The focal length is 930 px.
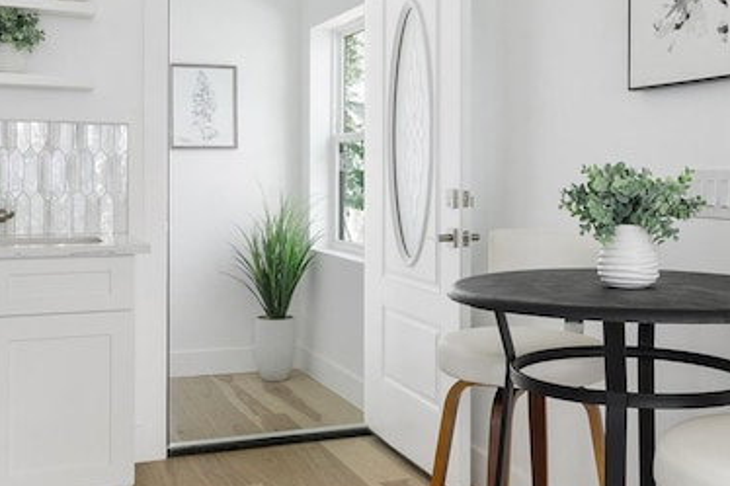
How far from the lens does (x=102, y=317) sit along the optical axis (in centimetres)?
314

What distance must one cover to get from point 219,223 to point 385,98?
6.53 feet

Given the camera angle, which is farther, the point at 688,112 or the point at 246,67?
the point at 246,67

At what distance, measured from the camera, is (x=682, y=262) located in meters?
2.35

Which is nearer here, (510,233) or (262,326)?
(510,233)

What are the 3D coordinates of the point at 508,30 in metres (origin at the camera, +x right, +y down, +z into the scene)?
(0.49, -0.73, 3.18)

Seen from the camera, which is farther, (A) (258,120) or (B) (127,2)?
(A) (258,120)

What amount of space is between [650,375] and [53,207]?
2.55m

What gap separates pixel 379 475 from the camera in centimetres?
358

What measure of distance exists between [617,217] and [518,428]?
148cm

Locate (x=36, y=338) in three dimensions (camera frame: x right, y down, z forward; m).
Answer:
(-1.06, 0.31, 3.05)

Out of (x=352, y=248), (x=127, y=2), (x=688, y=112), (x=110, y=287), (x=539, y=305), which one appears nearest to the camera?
(x=539, y=305)

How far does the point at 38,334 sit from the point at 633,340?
1.88 meters

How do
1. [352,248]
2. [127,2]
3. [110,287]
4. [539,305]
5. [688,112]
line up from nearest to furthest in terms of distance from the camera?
1. [539,305]
2. [688,112]
3. [110,287]
4. [127,2]
5. [352,248]

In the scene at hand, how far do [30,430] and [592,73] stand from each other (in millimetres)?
2098

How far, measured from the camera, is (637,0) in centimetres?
245

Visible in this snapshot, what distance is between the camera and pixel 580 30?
109 inches

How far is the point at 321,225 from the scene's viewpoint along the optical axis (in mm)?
5403

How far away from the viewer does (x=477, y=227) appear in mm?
3365

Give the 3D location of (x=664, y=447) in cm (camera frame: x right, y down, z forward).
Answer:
(48, 33, 146)

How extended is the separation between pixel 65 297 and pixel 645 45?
197 cm

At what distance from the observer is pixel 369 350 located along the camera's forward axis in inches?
158

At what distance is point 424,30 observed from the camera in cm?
340
